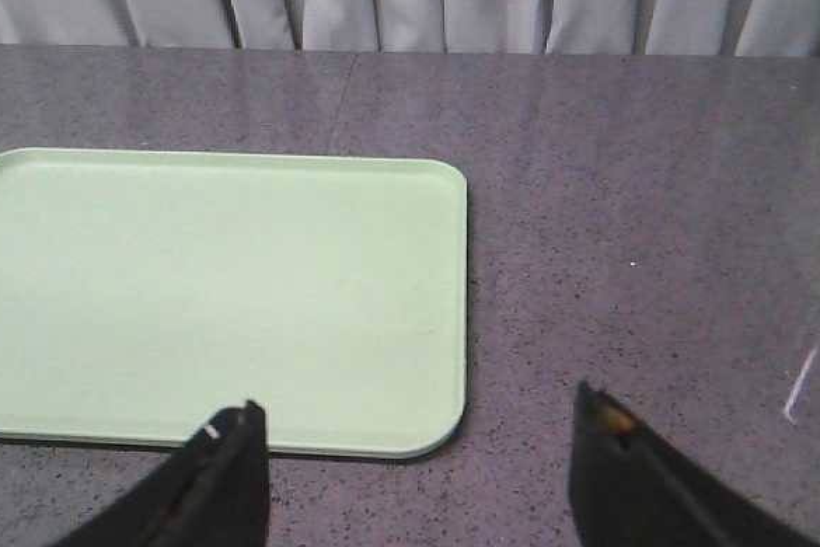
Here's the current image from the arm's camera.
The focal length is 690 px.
What depth does the camera see the tray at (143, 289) at? No need to be exact.
0.43 m
teleop check: sideways distance from claw to the tray? No need to be exact.
0.17 m left
